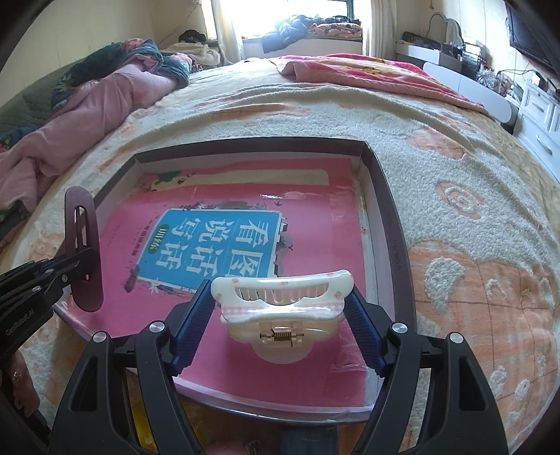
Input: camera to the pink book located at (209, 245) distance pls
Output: That's 166 millimetres.
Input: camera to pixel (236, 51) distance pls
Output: That's 1714 millimetres.
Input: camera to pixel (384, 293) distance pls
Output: That's 120 millimetres.
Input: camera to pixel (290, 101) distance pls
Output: That's 376 millimetres.
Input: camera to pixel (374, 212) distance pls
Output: That's 161 millimetres.
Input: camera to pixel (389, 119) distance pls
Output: That's 306 millimetres.
